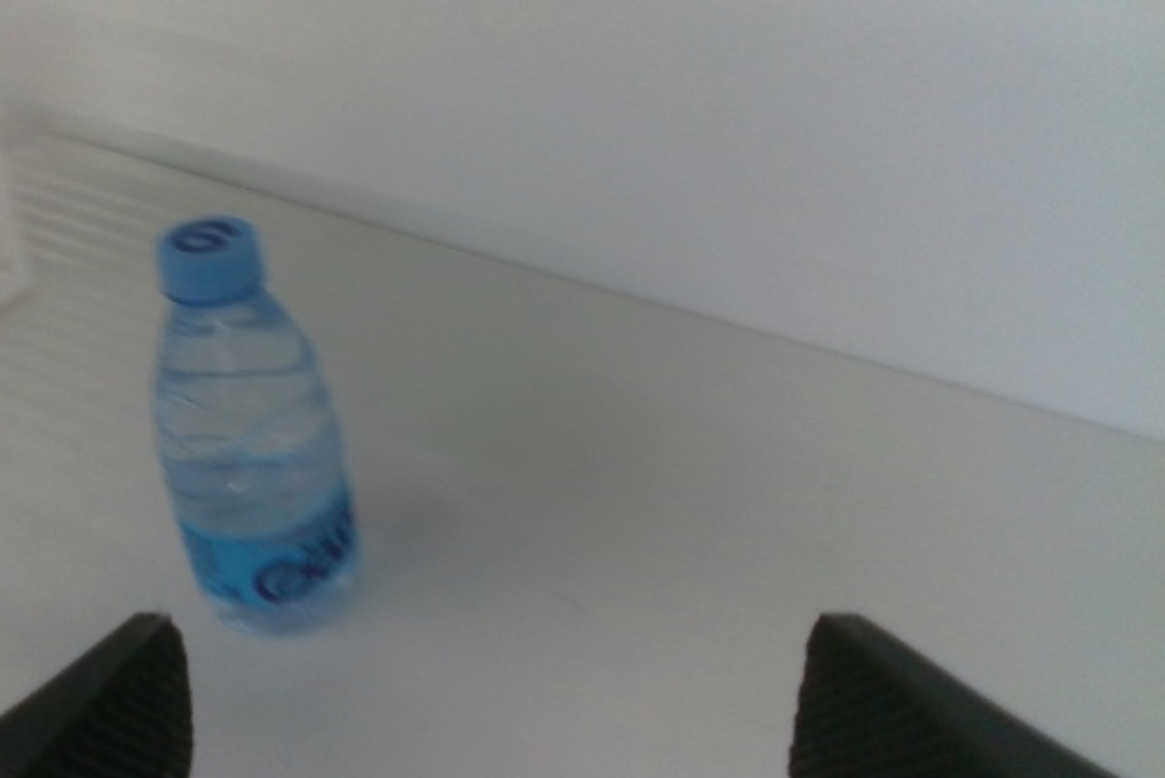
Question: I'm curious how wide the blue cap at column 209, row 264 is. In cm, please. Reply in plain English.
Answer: roughly 3.0 cm

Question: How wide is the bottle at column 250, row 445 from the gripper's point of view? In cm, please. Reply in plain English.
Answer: Looks like 5.9 cm.

